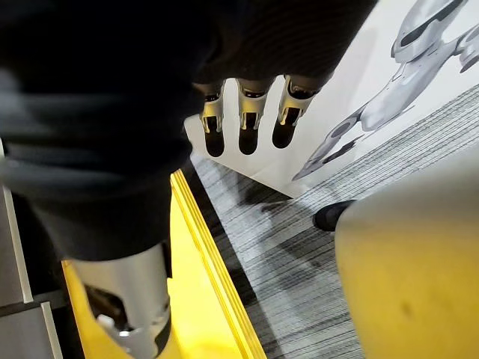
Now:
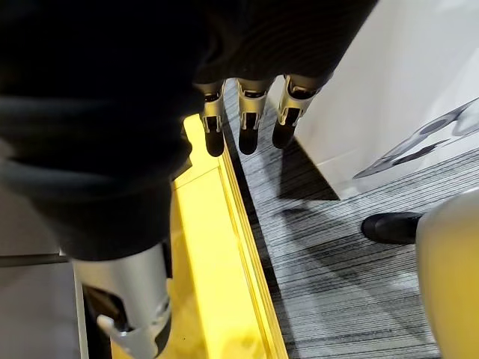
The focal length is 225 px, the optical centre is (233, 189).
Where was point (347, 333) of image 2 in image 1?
[320, 320]
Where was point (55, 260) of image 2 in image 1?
[19, 309]
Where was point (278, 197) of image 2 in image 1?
[239, 204]
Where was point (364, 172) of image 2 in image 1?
[299, 174]
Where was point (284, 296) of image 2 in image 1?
[260, 298]
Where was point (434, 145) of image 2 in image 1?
[352, 142]
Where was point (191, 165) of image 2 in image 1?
hidden
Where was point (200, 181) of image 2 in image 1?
hidden
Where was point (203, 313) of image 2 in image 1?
[179, 333]
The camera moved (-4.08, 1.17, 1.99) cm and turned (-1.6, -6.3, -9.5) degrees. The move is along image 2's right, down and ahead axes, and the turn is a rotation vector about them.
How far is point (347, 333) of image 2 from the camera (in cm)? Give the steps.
Match in image 1: (320, 320)
Lens distortion: small
Corrected for the turn = (320, 320) rotated by (1.6, 6.3, 9.5) degrees = (324, 332)
Shift in x = 324 - 347 = -23 px
Pixels from centre = 324 - 233 = 91 px
Depth = (focal length * move right - pixels from centre * move ahead) / shift = (225 * (-4.08) - 91 * 1.99) / (-23) = (-918 - 181.09) / (-23) = -1099.09 / (-23) = 47.8 cm
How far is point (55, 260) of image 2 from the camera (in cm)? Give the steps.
Match in image 1: (19, 309)
Lens distortion: small
Corrected for the turn = (19, 309) rotated by (1.6, 6.3, 9.5) degrees = (50, 259)
Shift in x = 50 - 55 = -5 px, too small to triangulate
Depth by eye ~ 78.3 cm
